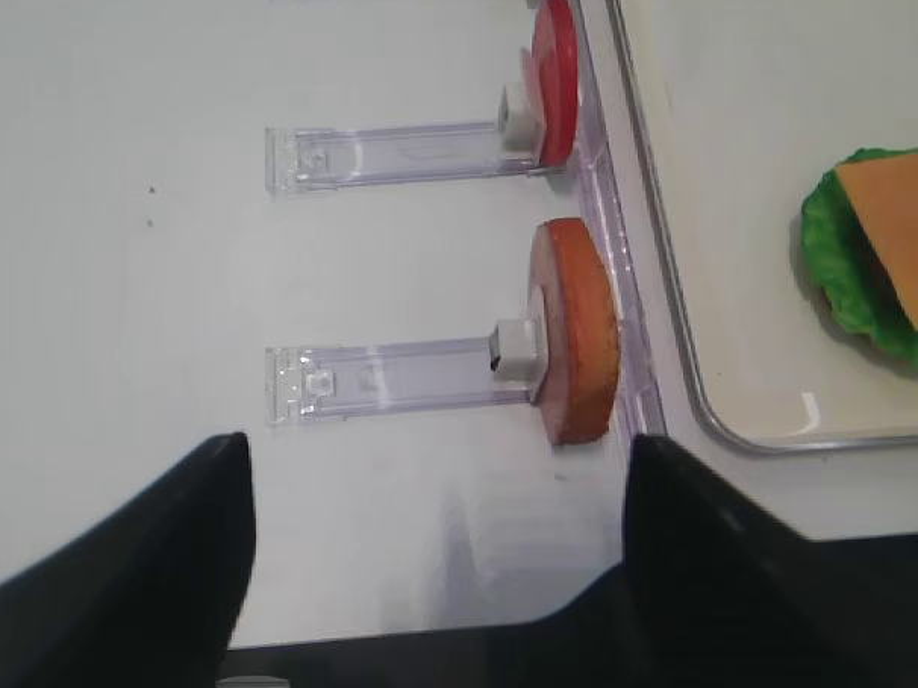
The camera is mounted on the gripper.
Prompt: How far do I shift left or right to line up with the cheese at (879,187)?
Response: 20.7cm right, approximately.

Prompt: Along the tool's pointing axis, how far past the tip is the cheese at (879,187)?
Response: Around 23.5cm to go.

